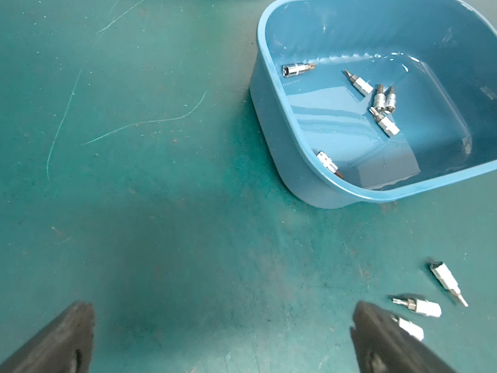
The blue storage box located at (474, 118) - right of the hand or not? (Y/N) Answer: Y
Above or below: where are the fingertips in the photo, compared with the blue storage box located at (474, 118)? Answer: below
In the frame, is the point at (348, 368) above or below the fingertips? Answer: below
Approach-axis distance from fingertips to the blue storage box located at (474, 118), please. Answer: 7.7 inches
